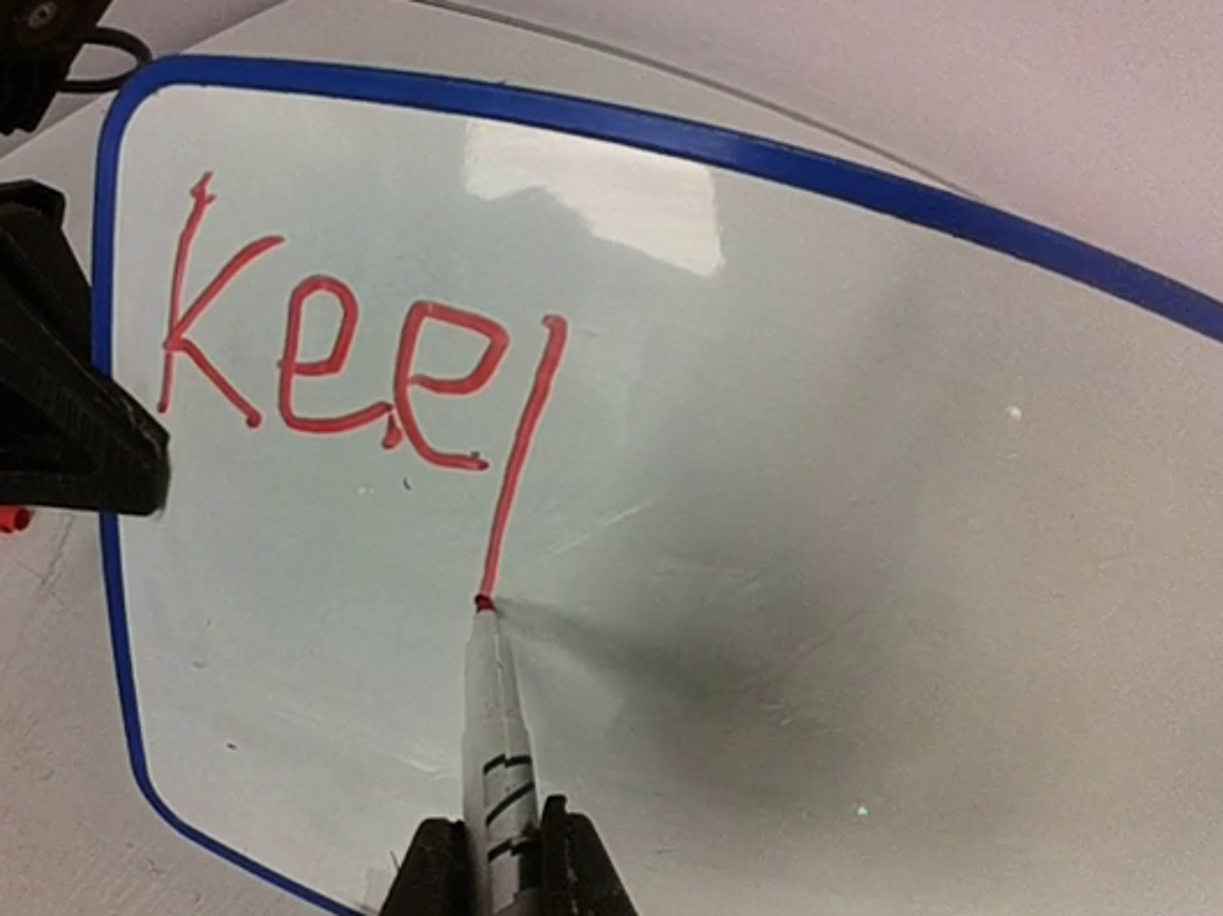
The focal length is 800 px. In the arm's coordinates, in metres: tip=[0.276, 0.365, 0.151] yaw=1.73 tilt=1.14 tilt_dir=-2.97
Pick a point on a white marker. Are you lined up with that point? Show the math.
White marker: pixel (497, 739)
Going straight down, the gripper lands at: (518, 850)
Offset right in the image ≈ -0.003 m
Offset up in the image ≈ 0.017 m
Image right, in the arm's axes = (cos(yaw), sin(yaw)) = (cos(1.73), sin(1.73)) = (-0.159, 0.987)
Image up, in the arm's axes = (-sin(yaw), cos(yaw)) = (-0.987, -0.159)
Move = offset right · image right + offset up · image up = -0.003 · (-0.159, 0.987) + 0.017 · (-0.987, -0.159) = (-0.016, -0.006) m
Goal = tip + move = (0.276, 0.365) + (-0.016, -0.006) = (0.260, 0.359) m
Length of the move = √((-0.016)² + (-0.006)²) = 0.017 m
Lined up (within 0.02 m)? 0.017 < 0.02, so yes
